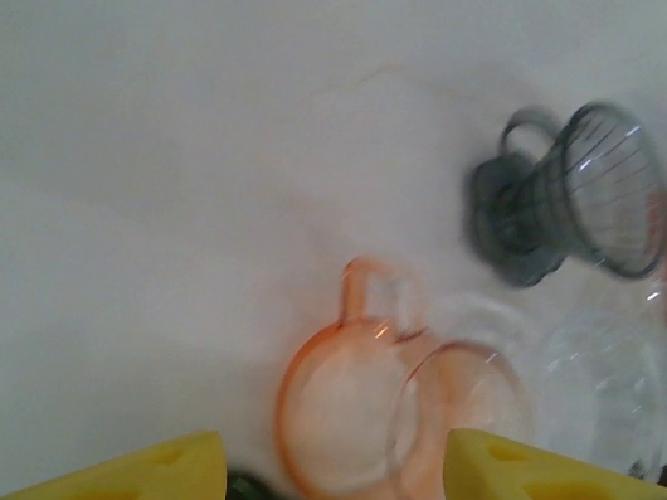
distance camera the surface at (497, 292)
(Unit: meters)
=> Roughly 0.338 meters.
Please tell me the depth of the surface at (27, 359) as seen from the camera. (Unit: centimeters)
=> Roughly 19.8 centimeters.
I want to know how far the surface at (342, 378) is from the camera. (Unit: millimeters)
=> Roughly 268 millimeters.
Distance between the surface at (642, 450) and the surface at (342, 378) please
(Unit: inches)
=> Roughly 11.3 inches.
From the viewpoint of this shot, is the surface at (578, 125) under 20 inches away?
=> Yes.
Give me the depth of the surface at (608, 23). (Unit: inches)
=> Roughly 18.5 inches.
